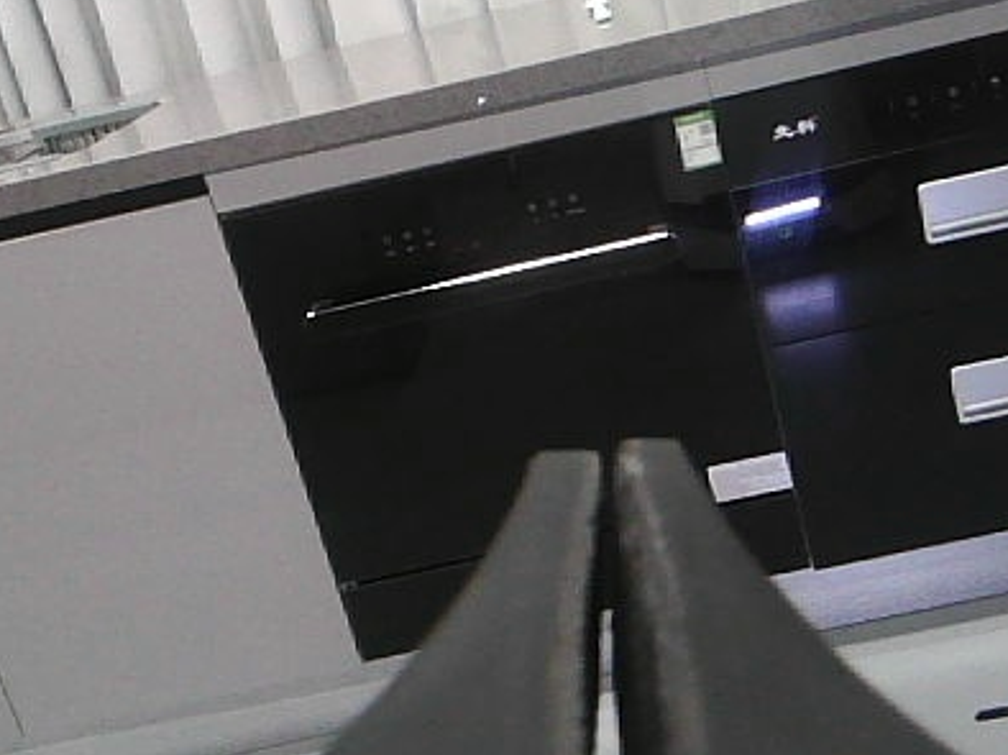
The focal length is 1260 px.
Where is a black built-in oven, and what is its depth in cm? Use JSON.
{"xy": [469, 316], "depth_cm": 150.3}
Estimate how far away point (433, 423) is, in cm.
154.1
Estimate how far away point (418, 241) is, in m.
1.483
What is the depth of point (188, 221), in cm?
146.3
